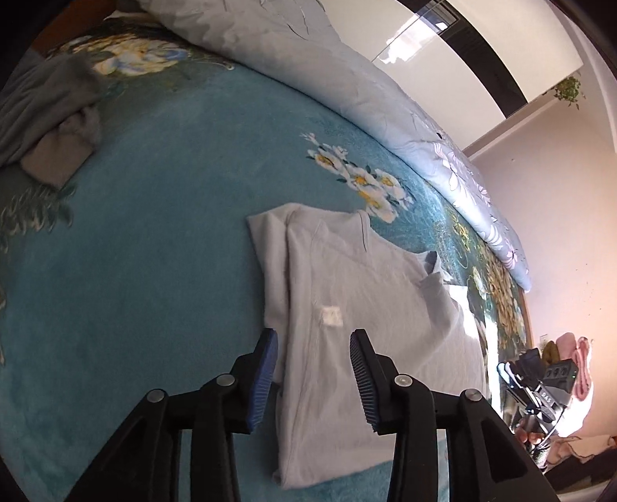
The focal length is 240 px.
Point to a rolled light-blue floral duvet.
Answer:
(346, 82)

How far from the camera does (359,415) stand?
0.16 meters

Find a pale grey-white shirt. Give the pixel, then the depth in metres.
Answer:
[358,321], 0.208 metres

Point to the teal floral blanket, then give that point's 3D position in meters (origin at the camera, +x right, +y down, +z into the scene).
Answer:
(143, 238), at (-0.123, -0.012, 0.148)

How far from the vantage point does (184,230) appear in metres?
0.17

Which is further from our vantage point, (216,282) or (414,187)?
(414,187)

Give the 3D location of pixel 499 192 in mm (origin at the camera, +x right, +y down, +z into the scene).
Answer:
(2358, -790, 2239)

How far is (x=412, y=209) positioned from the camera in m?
0.40

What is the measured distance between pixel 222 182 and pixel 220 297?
112mm

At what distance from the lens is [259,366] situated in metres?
0.08

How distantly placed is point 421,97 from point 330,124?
1.51 m

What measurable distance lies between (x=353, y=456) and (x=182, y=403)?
16.4cm

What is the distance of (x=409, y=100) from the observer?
37.75 inches

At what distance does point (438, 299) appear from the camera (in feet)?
0.88

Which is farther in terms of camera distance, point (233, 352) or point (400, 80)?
point (400, 80)

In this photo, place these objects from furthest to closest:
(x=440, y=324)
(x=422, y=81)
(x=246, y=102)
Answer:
(x=422, y=81), (x=246, y=102), (x=440, y=324)

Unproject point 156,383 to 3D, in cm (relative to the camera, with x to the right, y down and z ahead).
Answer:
(-9.6, 8.0, 11.1)

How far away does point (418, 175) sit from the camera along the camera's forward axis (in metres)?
0.52

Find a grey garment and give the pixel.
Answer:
(49, 125)

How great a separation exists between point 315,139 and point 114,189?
0.29 m

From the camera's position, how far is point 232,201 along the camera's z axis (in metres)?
0.21
